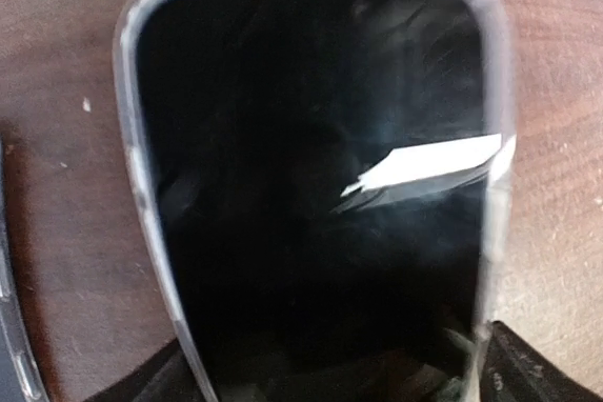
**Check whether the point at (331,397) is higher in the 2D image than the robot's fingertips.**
no

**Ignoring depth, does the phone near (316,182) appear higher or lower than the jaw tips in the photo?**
higher

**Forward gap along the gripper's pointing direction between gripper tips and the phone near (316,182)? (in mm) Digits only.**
22

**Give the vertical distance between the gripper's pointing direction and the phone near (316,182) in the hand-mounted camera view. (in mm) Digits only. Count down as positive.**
-42

